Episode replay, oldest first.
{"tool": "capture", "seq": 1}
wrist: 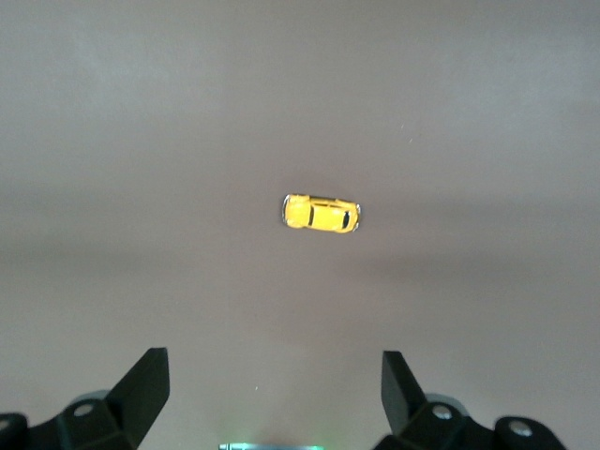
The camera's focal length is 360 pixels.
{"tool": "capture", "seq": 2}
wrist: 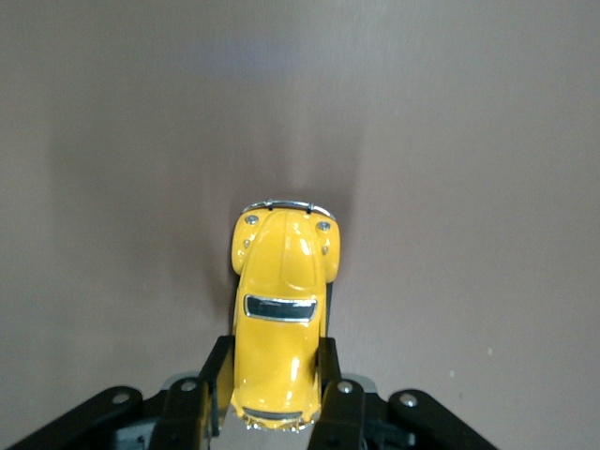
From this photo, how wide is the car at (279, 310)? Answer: Around 4.0 cm across.
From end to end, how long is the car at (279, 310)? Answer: It's about 10.0 cm long.
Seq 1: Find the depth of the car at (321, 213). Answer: Roughly 50.7 cm from the viewpoint.
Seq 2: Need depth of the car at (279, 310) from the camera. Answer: Roughly 14.7 cm.
